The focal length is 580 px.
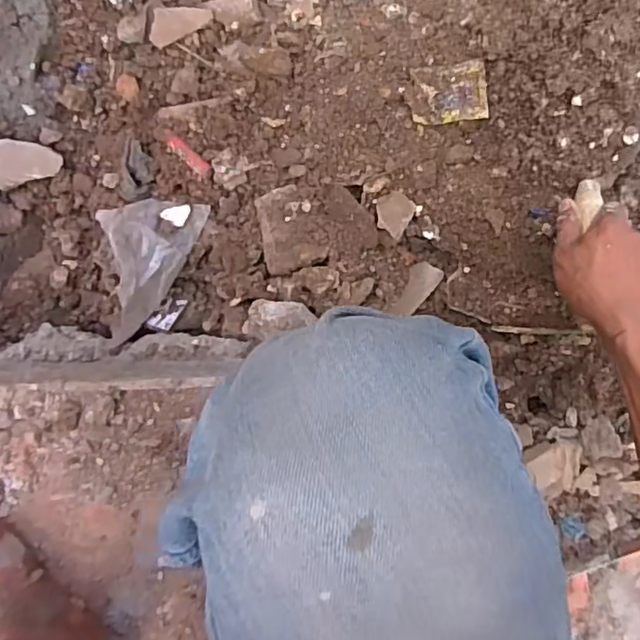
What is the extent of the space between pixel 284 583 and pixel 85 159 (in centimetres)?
60.0

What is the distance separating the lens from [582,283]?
451 mm

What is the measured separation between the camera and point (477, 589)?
0.208 meters

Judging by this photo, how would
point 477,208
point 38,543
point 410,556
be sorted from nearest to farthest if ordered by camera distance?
1. point 410,556
2. point 477,208
3. point 38,543

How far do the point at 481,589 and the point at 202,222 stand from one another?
0.511 m

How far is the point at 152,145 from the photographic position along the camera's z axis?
25.44 inches

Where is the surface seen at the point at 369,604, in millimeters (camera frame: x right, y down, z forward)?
(18, 81, 194)

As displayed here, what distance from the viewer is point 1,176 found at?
63.4 cm

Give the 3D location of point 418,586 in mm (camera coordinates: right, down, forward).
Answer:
(33, 79, 197)

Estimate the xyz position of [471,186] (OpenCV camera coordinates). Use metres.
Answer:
(0.156, -0.138, 0.554)

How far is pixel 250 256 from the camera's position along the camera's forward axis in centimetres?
63.8

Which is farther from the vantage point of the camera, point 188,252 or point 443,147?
point 188,252

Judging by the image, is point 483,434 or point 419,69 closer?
point 483,434

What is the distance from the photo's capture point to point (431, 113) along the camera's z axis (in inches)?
22.21

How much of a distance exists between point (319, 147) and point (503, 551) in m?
0.472

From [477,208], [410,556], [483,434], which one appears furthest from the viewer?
[477,208]

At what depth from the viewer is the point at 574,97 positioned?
0.487 metres

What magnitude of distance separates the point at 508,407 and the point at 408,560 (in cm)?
43.0

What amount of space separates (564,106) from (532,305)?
0.674 feet

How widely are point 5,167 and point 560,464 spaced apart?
63.7 centimetres

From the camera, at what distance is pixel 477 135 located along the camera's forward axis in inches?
21.97

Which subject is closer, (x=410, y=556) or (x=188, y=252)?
(x=410, y=556)

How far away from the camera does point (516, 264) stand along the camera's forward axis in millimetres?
562
